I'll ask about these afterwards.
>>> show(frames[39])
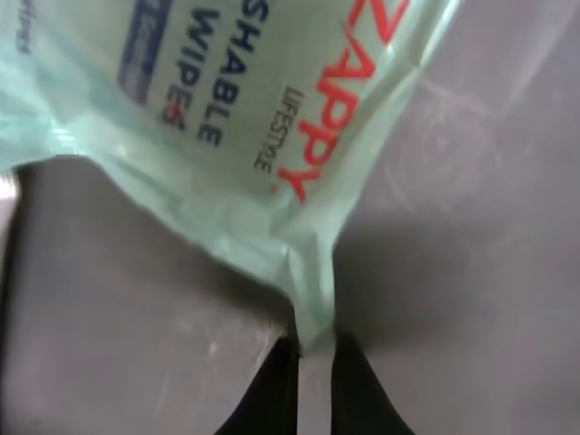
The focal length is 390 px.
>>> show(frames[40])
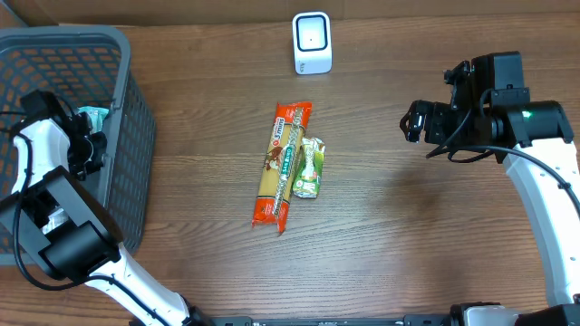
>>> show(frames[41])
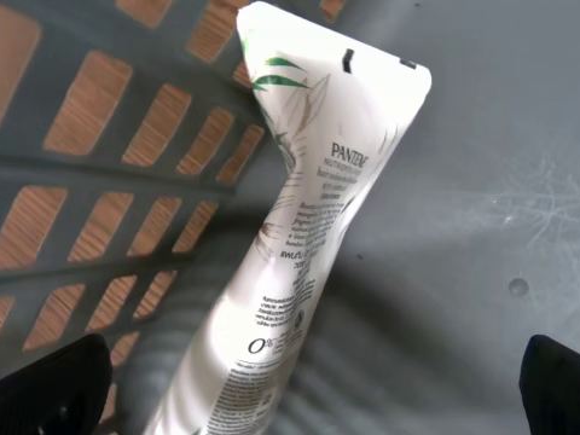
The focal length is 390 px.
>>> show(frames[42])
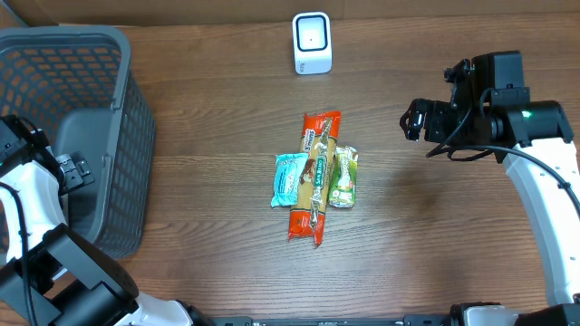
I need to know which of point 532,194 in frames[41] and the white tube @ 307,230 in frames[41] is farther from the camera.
Point 532,194 in frames[41], it's more distant.
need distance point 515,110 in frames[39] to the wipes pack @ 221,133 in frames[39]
It comes to 0.061 meters.
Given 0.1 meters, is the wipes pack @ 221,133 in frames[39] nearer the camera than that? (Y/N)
Y.
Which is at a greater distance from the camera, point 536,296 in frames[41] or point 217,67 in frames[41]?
Point 536,296 in frames[41] is more distant.
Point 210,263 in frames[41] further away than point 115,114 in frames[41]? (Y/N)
Y.
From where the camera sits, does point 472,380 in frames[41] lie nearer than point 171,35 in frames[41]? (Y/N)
N.
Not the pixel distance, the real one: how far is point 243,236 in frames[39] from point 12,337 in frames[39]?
roughly 0.074 meters
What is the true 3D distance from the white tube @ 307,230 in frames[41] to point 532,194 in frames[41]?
Close to 0.090 meters.
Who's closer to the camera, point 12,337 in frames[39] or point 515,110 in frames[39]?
point 515,110 in frames[39]
